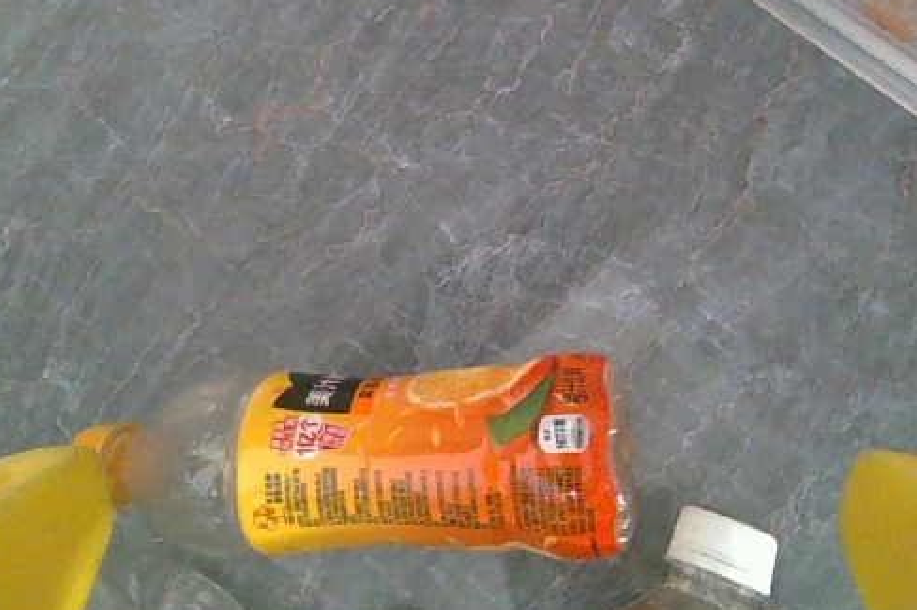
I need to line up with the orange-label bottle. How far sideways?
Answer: Right: 0.6cm
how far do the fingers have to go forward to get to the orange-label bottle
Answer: 9.9cm
